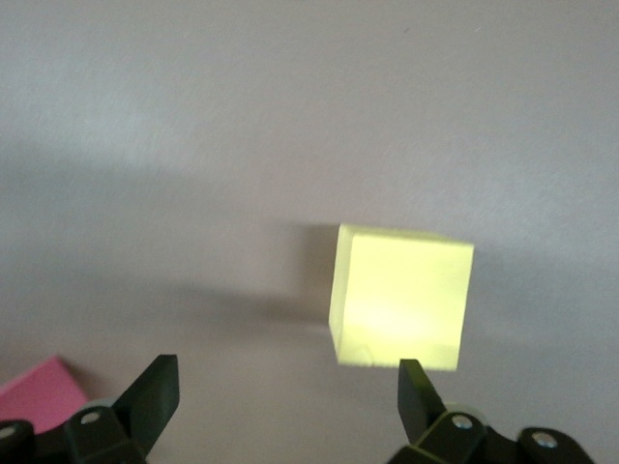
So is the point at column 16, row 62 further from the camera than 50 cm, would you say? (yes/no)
no
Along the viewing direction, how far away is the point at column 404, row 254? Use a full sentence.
The z-distance from the camera to the point at column 404, row 254 is 18.0 cm.
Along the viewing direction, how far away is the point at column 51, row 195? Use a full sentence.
In this image, the depth of the point at column 51, row 195 is roughly 22.7 cm.
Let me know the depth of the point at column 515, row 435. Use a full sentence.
The photo places the point at column 515, row 435 at a depth of 25.7 cm.
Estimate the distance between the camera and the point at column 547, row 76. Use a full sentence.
The point at column 547, row 76 is at a depth of 23.3 cm.
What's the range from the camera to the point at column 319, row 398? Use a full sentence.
The z-distance from the camera to the point at column 319, row 398 is 24.8 cm.
